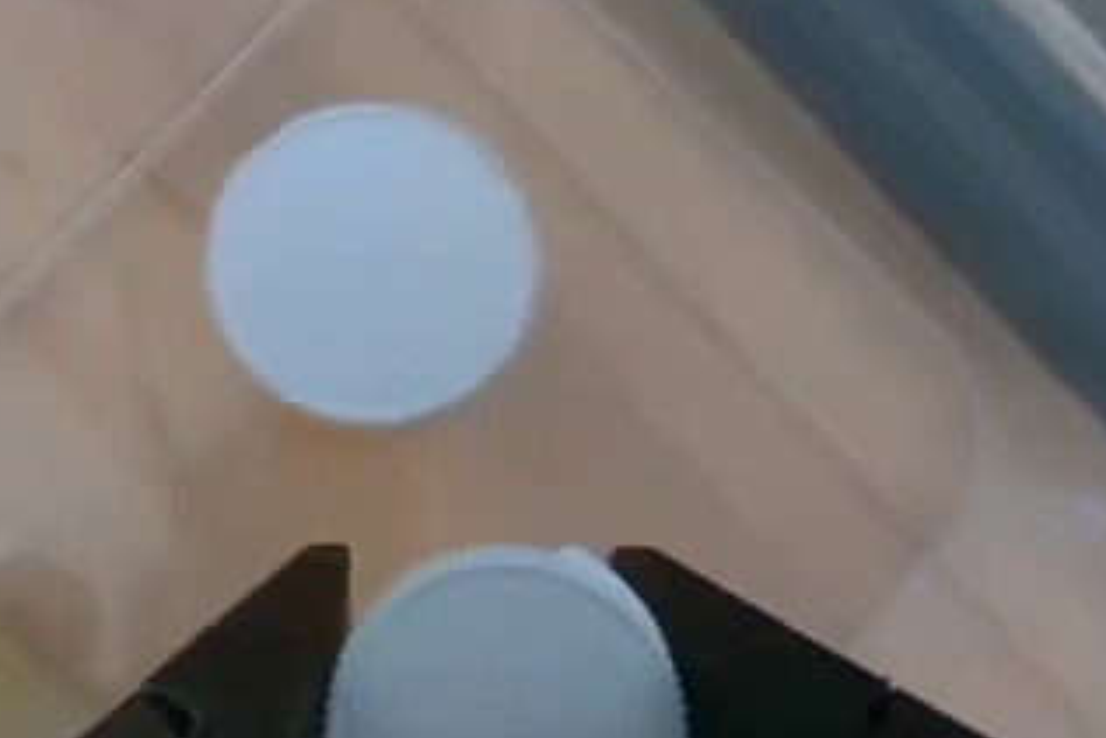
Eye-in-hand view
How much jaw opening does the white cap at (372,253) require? It measures about 0.024 metres.
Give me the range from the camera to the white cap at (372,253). 0.082 metres or so.
